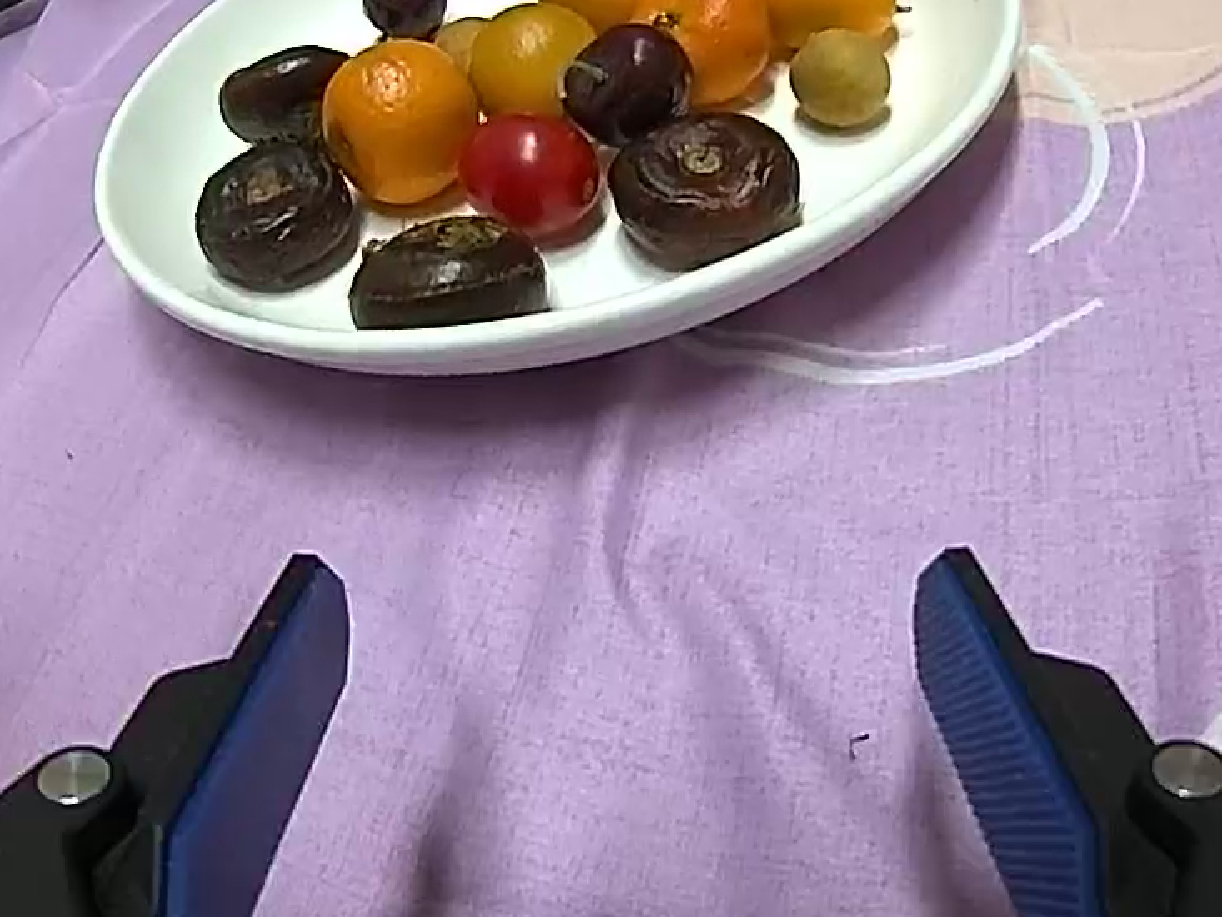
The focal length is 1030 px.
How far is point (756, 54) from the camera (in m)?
0.251
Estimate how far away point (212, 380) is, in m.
0.236
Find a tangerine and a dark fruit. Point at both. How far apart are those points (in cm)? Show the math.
Tangerine: at (397, 117), depth ≈ 23.8 cm
Dark fruit: at (712, 185), depth ≈ 21.2 cm
Difference across the image ≈ 7.6 cm
Depth difference = 23.8 - 21.2 = 2.6 cm
Distance = sqrt(difference across the image^2 + depth difference^2) = sqrt(7.6^2 + 2.6^2) = 8.0 cm
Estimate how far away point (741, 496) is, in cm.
18.7
